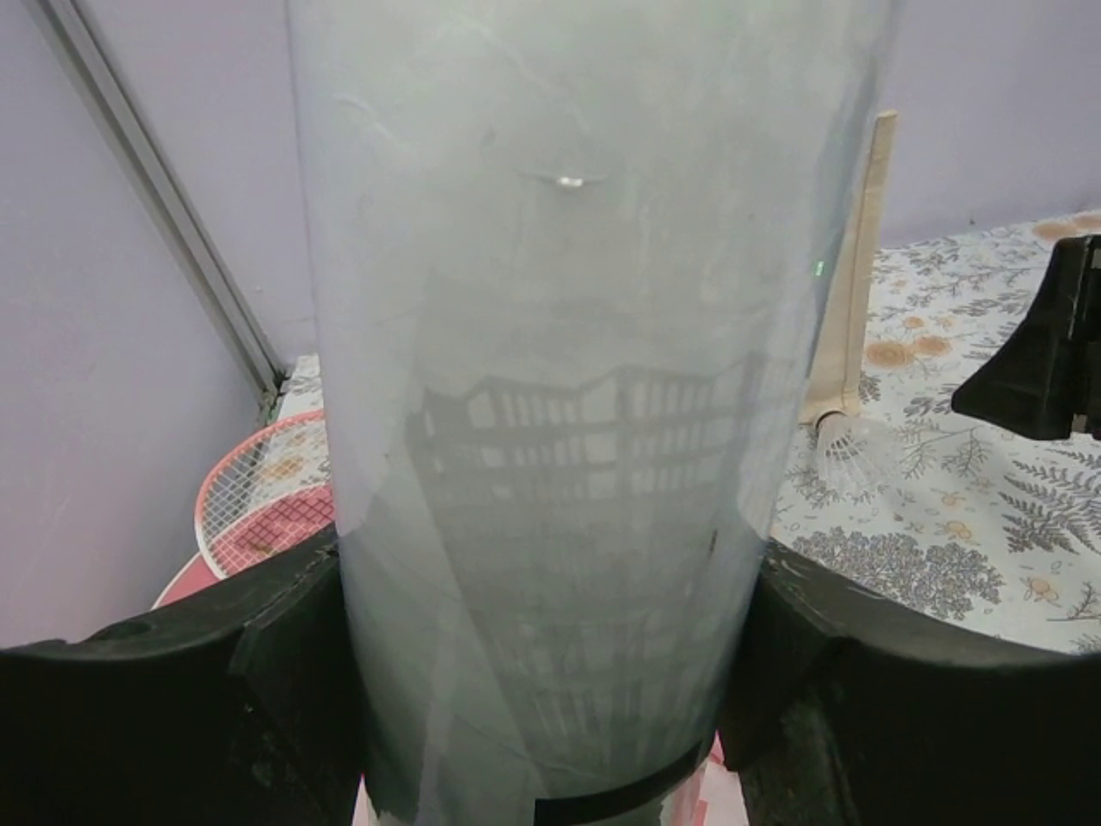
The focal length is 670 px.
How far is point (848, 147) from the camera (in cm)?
6.5
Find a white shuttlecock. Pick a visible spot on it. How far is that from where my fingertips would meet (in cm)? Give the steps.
Where the fingertips would meet: at (544, 506), depth: about 14.9 cm
White shuttlecock: at (857, 455), depth: about 53.1 cm
Forward = object depth - fingertip depth = 53.1 - 14.9 = 38.2 cm
Right of the fingertips: about 24.4 cm
Down from the fingertips: about 0.9 cm
Straight-line distance = sqrt(forward^2 + right^2 + down^2) = sqrt(38.2^2 + 24.4^2 + 0.9^2) = 45.3 cm
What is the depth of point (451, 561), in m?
0.07
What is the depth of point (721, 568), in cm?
8.3
